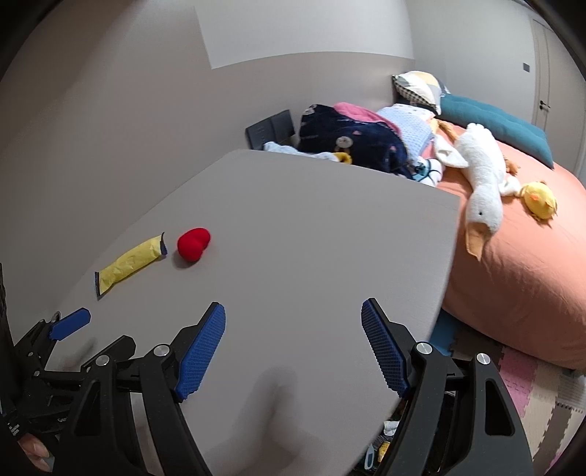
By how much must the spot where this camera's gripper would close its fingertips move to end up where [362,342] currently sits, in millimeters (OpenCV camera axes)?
(54, 41, 36)

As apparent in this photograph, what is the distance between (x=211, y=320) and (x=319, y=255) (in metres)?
0.154

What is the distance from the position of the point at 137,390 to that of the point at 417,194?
1.125 feet

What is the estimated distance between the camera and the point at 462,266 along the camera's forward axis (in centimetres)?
57.6

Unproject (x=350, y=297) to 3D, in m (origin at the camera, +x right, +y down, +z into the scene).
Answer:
(0.051, 0.046, 0.195)

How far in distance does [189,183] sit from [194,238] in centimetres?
23.1

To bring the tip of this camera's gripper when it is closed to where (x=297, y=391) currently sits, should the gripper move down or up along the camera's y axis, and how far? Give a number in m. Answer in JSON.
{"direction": "down", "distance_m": 0.074}

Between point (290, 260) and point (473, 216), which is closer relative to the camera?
point (290, 260)

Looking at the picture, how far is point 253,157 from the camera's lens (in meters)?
0.442

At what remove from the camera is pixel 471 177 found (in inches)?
24.84

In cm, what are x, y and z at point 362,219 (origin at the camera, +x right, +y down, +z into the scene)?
(8.2, -3.3, 25.9)

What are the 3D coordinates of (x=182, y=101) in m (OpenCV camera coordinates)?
(-0.223, -0.292, 0.342)

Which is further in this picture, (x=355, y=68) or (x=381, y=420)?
(x=355, y=68)

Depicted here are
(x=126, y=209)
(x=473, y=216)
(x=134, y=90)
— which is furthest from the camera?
(x=473, y=216)

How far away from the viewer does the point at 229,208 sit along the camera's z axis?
324 mm

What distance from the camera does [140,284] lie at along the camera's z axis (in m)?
0.250

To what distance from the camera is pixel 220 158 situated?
480mm

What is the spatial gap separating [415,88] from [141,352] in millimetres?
1852

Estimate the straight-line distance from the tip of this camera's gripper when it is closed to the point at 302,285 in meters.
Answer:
0.085

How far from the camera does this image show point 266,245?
0.847 feet

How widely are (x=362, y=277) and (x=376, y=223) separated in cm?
7.9

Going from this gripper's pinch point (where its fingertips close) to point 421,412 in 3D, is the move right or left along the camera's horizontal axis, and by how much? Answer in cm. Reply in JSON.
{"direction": "right", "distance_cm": 3.6}

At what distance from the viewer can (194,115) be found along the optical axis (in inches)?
14.91

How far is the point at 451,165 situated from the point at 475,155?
125mm

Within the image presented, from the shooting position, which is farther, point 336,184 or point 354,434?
point 336,184

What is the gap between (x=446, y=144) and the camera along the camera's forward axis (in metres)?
0.720

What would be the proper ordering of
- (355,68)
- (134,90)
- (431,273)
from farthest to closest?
(355,68)
(134,90)
(431,273)
